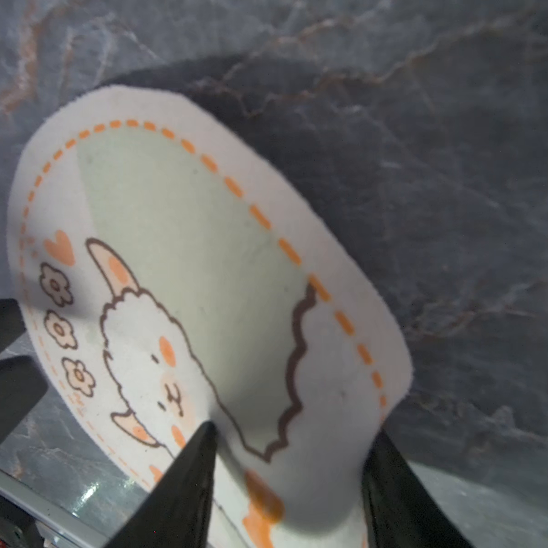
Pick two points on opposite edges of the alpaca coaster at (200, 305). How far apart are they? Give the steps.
Physical size ≈ 14.6 cm
Edges: (41, 127), (364, 522)
Size in the image = √((364 - 41)² + (522 - 127)²) = 510 px
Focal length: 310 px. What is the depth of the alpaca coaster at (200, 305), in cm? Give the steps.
Distance from the camera = focal length × physical size / size in the image = 310 × 14.6 / 510 = 8.9 cm
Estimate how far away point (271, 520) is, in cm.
9.7
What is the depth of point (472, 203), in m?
0.064
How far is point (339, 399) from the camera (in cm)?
7.9
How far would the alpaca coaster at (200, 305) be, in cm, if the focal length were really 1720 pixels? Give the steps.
Distance from the camera = focal length × physical size / size in the image = 1720 × 14.6 / 510 = 49.2 cm
